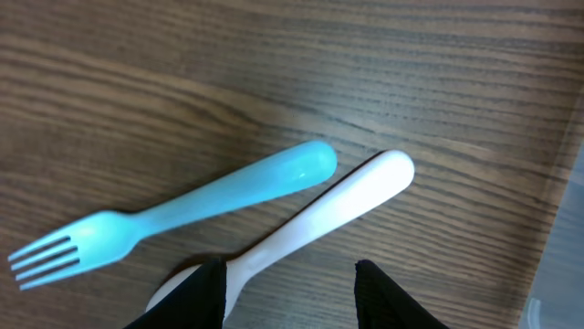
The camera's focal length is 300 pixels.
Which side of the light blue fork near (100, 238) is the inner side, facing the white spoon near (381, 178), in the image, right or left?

right

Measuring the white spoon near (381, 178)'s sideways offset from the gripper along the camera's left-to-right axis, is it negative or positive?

positive

